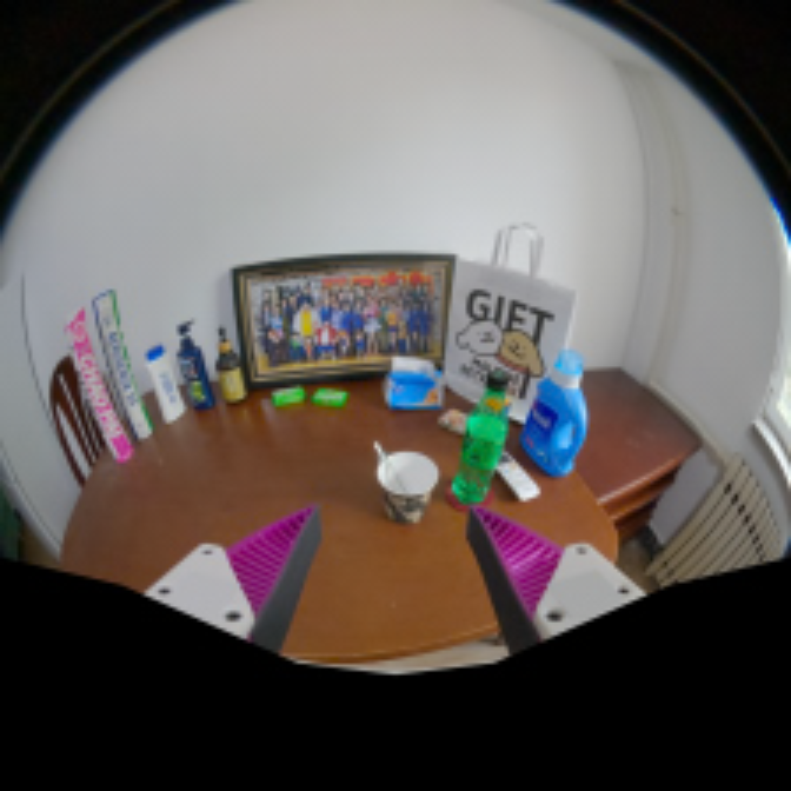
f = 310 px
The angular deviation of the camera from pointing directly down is 58 degrees.
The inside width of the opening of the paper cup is 3.3 inches.
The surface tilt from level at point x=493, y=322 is 87 degrees.
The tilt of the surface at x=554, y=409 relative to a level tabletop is 87 degrees.
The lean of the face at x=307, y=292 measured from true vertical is 13 degrees.
